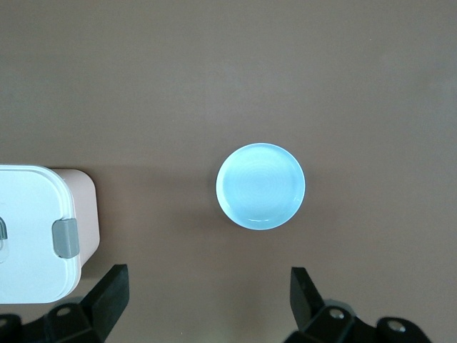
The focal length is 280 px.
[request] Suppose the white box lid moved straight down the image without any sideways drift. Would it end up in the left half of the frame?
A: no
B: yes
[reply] B
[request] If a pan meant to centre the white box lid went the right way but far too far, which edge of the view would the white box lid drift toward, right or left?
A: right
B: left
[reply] A
